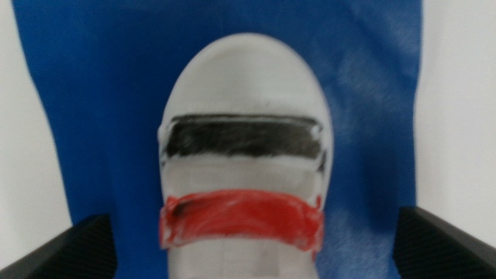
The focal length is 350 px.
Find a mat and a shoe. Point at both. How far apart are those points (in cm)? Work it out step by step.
Mat: pixel (94, 77), depth ≈ 12.2 cm
Shoe: pixel (244, 178), depth ≈ 10.5 cm
Offset in the image plane ≈ 6.2 cm
Depth offset = 12.2 − 10.5 = 1.7 cm
Straight-line distance = √(offset in the image plane² + depth offset²) = √(6.2² + 1.7²) = 6.4 cm
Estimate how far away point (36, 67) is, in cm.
12.3
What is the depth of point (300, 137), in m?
0.10
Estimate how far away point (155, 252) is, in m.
0.14
